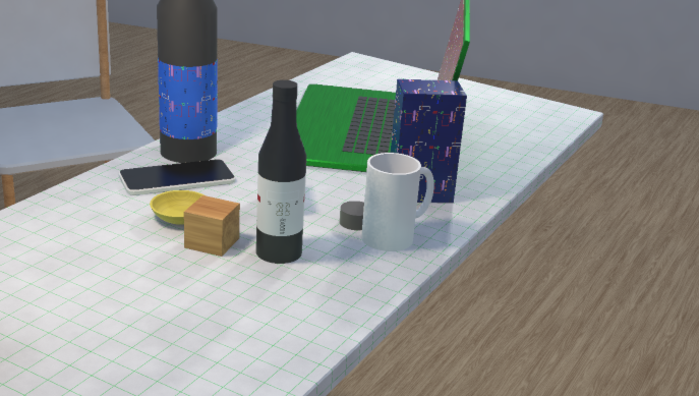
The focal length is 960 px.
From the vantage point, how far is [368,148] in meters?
1.558

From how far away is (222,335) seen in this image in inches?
42.46

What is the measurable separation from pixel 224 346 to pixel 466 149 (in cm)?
69.4

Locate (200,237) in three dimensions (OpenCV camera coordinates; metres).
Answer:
(-0.190, 0.051, 1.235)

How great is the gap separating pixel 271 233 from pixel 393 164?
0.656 feet

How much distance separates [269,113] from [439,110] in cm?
43.9

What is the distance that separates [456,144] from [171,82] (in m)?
0.432

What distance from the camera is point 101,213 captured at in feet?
4.340

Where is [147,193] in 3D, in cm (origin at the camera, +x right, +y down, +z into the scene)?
(-29.0, -0.6, 138.5)

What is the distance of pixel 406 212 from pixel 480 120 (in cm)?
53.4

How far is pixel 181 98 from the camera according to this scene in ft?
4.733

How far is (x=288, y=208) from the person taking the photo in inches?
47.16

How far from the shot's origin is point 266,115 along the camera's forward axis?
1.693 metres

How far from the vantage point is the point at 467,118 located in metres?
1.747

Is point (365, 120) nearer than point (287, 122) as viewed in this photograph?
No

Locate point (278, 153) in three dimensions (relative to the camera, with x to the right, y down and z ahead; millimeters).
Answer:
(-86, -54, 1169)

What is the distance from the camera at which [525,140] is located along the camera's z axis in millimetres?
1667

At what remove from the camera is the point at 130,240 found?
125.9 centimetres

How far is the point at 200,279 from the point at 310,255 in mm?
153
